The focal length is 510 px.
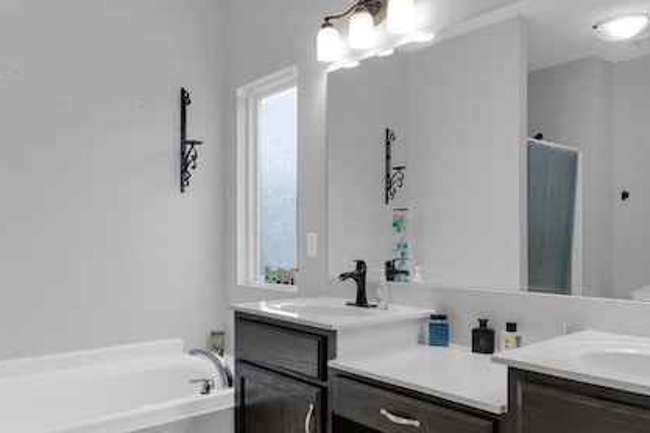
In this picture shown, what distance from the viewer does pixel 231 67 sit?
9.97ft

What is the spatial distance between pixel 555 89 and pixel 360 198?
87 centimetres

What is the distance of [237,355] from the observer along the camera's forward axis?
2122 mm

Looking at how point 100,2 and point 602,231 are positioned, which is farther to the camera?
point 100,2

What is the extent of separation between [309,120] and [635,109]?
136 centimetres

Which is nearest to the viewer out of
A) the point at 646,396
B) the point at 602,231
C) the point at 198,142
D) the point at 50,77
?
the point at 646,396

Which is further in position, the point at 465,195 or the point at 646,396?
the point at 465,195

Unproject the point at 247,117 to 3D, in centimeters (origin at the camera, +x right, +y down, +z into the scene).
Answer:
(-47, -58, 300)

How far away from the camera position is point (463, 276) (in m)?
1.93

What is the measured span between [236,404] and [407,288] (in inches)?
34.7

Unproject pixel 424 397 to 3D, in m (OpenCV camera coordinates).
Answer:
(0.27, 0.50, 1.42)

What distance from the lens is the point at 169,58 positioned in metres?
2.83

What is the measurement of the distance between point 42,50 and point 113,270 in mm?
1127

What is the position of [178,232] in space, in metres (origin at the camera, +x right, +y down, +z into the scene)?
(-0.84, 0.09, 2.84)

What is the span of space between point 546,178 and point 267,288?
1511mm

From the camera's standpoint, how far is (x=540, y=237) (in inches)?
68.8

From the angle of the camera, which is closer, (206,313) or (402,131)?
(402,131)

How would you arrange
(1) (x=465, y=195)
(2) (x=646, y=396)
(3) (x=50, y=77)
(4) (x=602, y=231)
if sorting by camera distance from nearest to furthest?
(2) (x=646, y=396), (4) (x=602, y=231), (1) (x=465, y=195), (3) (x=50, y=77)

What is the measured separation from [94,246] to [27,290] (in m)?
0.38

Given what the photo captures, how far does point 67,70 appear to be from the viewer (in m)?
2.45

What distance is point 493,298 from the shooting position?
183cm

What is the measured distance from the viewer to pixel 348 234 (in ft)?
7.73

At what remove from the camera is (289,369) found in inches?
73.4
